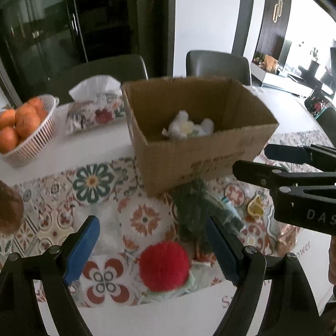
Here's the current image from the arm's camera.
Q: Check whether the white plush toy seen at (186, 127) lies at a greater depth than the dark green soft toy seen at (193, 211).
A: yep
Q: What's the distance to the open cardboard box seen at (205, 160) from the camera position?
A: That's 232 mm.
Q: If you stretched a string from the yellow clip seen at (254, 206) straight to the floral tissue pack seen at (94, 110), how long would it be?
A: roughly 427 mm
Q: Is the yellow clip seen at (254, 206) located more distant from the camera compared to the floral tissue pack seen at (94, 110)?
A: nope
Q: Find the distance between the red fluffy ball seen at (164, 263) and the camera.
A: It's about 180 mm away.
